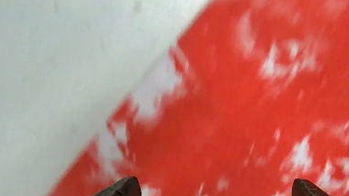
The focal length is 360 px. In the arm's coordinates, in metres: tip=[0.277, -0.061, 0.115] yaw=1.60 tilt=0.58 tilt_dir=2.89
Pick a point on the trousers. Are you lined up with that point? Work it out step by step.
Trousers: pixel (308, 107)
Going straight down, the gripper lands at: (197, 123)
Error right in the image ≈ 0.078 m
Error up in the image ≈ 0.008 m
Image right, in the arm's axes = (cos(yaw), sin(yaw)) = (cos(1.60), sin(1.60)) = (-0.029, 1.000)
Image up, in the arm's axes = (-sin(yaw), cos(yaw)) = (-1.000, -0.029)
Move = error right × image right + error up × image up = 0.078 × (-0.029, 1.000) + 0.008 × (-1.000, -0.029) = (-0.010, 0.078) m
Target = tip + move = (0.277, -0.061) + (-0.010, 0.078) = (0.267, 0.017) m
Length of the move = √((-0.010)² + 0.078²) = 0.079 m
Lined up (within 0.02 m)? 0.079 ≥ 0.02, so no
